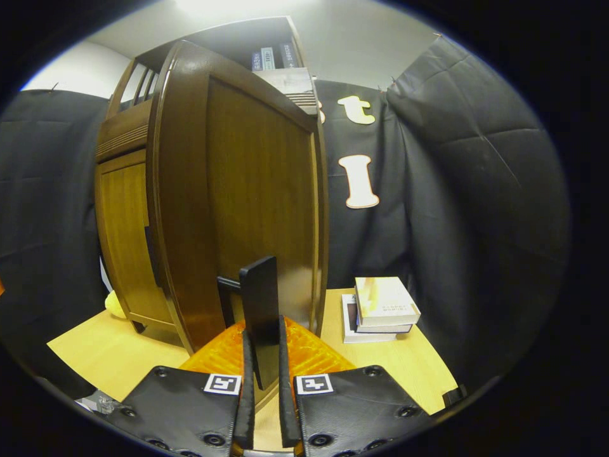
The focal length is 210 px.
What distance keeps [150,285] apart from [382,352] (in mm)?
650

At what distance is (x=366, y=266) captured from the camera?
3.686 feet

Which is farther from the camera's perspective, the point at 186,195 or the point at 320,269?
the point at 320,269

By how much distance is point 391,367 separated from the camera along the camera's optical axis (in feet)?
1.249

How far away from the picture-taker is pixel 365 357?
443mm

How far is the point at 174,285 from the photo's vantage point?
94mm

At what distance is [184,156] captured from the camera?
0.319 feet

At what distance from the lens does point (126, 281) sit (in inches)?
14.03

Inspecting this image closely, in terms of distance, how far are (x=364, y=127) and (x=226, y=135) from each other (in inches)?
46.49

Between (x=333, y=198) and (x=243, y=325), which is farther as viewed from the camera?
(x=333, y=198)

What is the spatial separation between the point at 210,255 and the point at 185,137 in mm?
88

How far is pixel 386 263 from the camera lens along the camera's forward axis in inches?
43.31

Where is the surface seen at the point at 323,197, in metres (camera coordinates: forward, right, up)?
(0.345, 0.034, 0.061)

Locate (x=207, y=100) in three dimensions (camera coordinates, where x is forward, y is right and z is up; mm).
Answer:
(107, -64, 106)

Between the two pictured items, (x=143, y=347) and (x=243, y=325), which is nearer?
(x=243, y=325)

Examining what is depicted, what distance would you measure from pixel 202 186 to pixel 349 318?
65.3 cm

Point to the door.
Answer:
(246, 191)

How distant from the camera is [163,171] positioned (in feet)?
0.279
